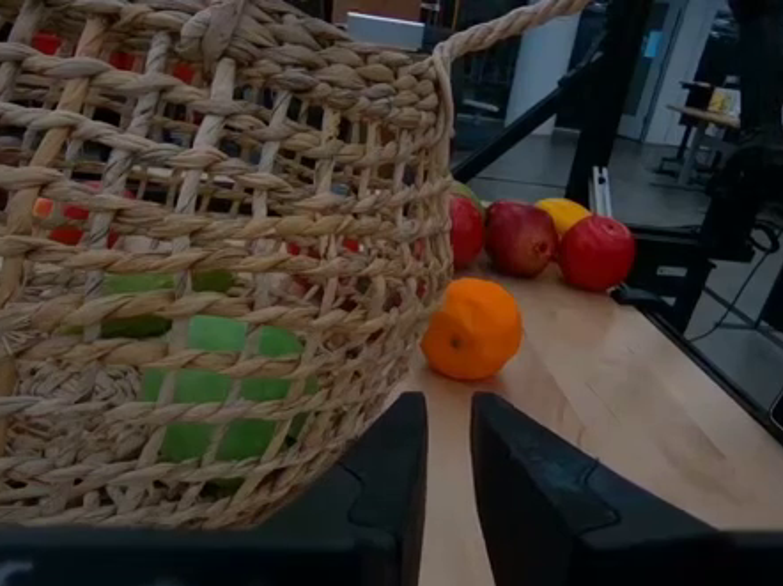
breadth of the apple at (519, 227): 8 centimeters
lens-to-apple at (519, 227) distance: 63 centimeters
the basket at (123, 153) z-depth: 10 centimeters
